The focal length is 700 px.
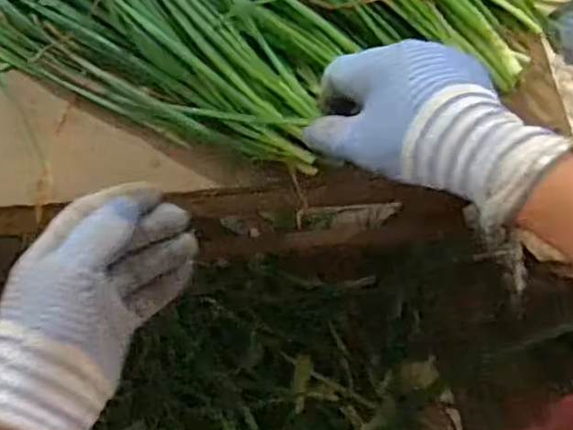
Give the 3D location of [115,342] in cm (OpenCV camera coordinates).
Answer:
(-9.4, 6.9, 37.9)

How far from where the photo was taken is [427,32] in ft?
1.589

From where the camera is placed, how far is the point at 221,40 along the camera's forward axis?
1.550 feet

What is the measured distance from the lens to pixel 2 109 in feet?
1.622

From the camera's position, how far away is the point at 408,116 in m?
0.377

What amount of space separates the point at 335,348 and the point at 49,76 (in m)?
0.478

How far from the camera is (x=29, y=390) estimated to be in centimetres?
31.1

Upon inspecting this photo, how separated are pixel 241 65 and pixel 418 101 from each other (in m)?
0.144

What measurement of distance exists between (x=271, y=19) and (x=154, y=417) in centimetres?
42.0

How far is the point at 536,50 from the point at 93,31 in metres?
0.341

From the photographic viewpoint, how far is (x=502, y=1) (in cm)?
52.0

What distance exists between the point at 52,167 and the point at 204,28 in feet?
0.484

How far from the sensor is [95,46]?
0.495m

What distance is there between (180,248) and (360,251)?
550 millimetres

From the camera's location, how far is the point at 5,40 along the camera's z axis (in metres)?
0.505

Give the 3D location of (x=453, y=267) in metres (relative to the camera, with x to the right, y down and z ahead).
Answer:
(0.203, 0.061, 0.910)

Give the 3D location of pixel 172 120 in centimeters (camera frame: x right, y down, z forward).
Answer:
(-8.3, -6.9, 49.3)

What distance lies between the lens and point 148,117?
49.7 centimetres
